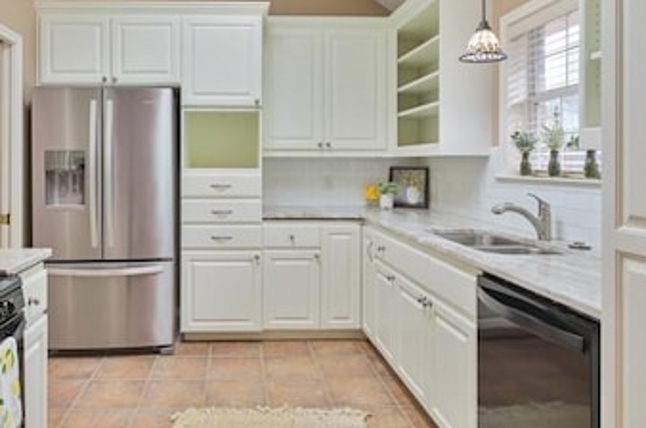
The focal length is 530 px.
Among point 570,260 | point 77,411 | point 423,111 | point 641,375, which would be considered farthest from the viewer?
point 423,111

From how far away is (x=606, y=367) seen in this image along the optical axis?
1347 millimetres

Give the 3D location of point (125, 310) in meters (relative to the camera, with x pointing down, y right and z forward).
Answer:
(0.62, -1.30, 3.36)

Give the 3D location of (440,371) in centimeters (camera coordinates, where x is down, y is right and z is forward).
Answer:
(66, 48, 247)

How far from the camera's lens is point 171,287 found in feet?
11.3

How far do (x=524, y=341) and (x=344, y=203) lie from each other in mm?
2639

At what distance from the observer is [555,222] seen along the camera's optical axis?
9.06ft

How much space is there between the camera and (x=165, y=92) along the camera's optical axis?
3.27 m

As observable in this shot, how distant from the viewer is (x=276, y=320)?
147 inches

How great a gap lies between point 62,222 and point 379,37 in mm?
2633

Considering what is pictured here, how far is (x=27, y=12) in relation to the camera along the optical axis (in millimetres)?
3111

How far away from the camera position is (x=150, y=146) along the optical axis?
3.28 m

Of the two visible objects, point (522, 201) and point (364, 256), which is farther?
point (364, 256)

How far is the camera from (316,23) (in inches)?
154

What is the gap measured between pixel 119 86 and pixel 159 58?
0.35m

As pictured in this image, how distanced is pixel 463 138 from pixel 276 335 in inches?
71.8

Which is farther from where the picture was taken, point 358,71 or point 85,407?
point 358,71

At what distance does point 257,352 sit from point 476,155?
1.89 meters

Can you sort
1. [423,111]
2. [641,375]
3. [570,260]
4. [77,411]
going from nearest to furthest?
[641,375] → [570,260] → [77,411] → [423,111]

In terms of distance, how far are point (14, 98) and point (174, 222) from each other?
51.0 inches

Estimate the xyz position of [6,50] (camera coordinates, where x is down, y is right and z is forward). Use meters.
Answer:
(-1.01, -1.96, 2.95)

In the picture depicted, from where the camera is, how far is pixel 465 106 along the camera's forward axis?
3388 millimetres

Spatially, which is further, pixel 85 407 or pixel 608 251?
pixel 85 407
